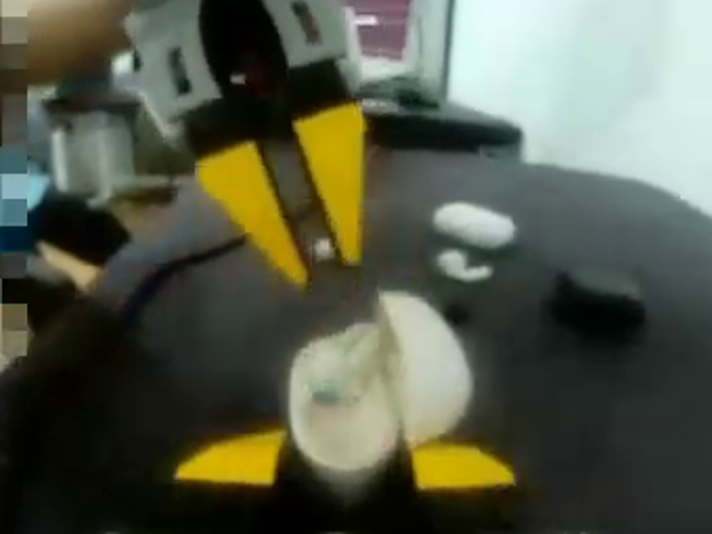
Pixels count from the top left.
Of the small black case at (597, 292) and pixel (495, 124), which one is farther from the camera?
=> Pixel (495, 124) is deeper.
So how far is the white charging case at (373, 375) from the small black case at (597, 292)?
=> roughly 16.9 centimeters
In this picture, how far from the camera is pixel (604, 55)?
=> Somewhere near 80.3 centimeters.
Pixel (666, 262) — depth?
=> Depth: 32.8 centimeters.
i need the depth for the white charging case at (373, 375)
=> It's roughly 11.7 centimeters from the lens.
How far apart, point to point, are pixel (495, 124) and pixel (652, 325)?
=> 121.7 centimeters or so.
How far is pixel (652, 325) from me, looking through this camera?
=> Approximately 22.9 centimeters.
What's the 3D distance pixel (40, 394) to pixel (604, 55)?
=> Roughly 108.9 centimeters in a straight line.
